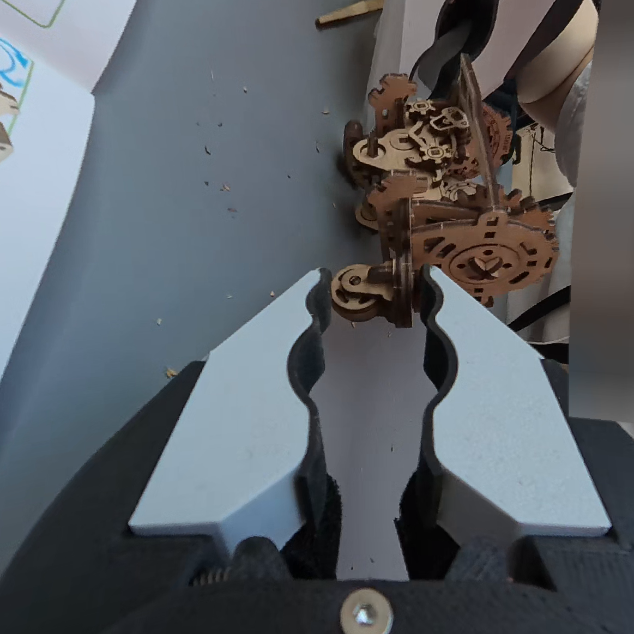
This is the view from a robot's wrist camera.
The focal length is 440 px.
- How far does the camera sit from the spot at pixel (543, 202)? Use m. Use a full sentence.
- The spot at pixel (543, 202) has a depth from the camera of 2.508 meters.
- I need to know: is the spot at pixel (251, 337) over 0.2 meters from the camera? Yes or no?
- No.
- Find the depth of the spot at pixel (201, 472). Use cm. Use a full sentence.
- Seen from the camera, the spot at pixel (201, 472) lies at a depth of 7.5 centimeters.
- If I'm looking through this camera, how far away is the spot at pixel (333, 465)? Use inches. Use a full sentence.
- Seen from the camera, the spot at pixel (333, 465) lies at a depth of 7.0 inches.
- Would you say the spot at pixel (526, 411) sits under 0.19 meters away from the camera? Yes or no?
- Yes.
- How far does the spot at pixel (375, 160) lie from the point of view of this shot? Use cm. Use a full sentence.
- In this image, the depth of the spot at pixel (375, 160) is roughly 16.9 centimeters.
